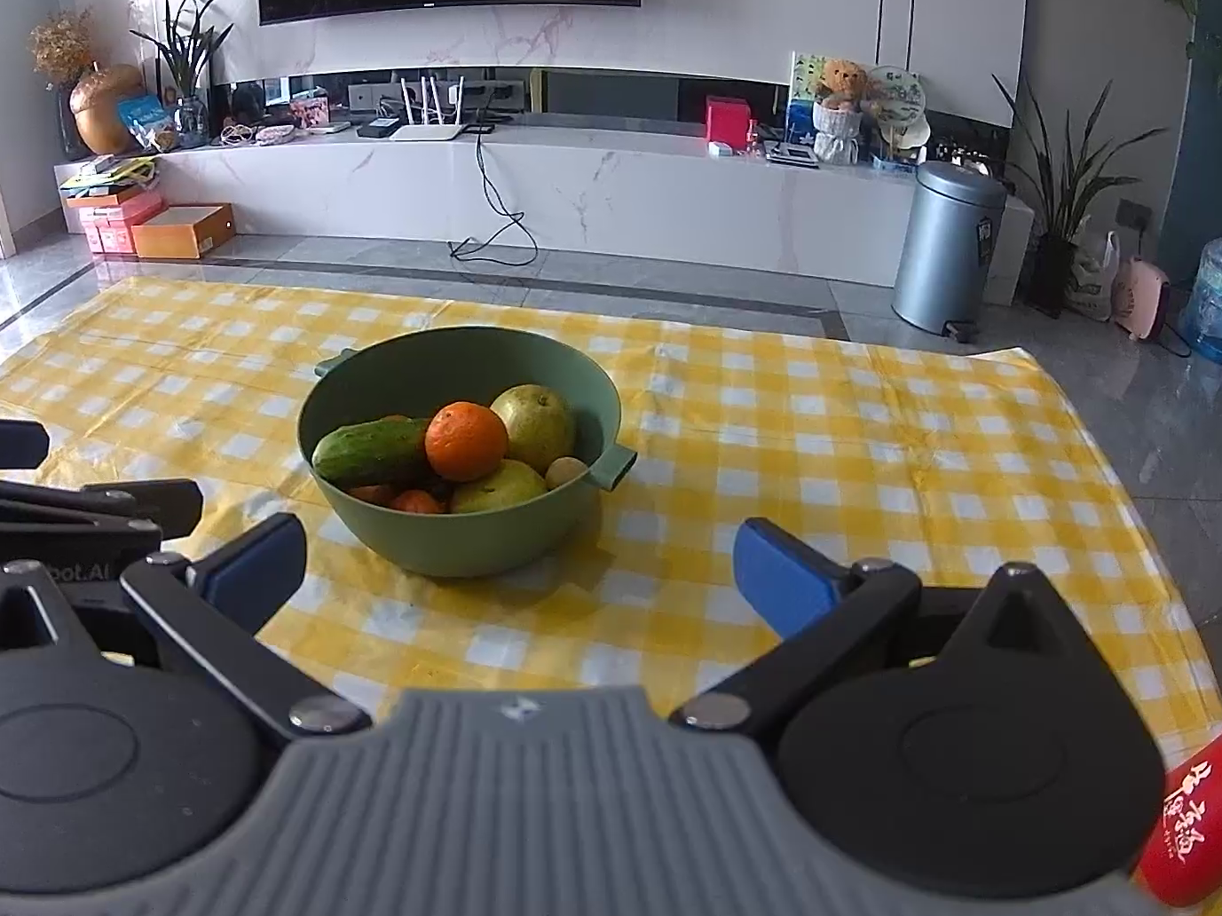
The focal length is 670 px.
Is the pixel column number of the cucumber higher than that of the image's centre column?
no

From the middle of the image, which direction, right or left, should a sideways sweep go so that it meets the green bowl located at (411,375) on its way to the border?
left

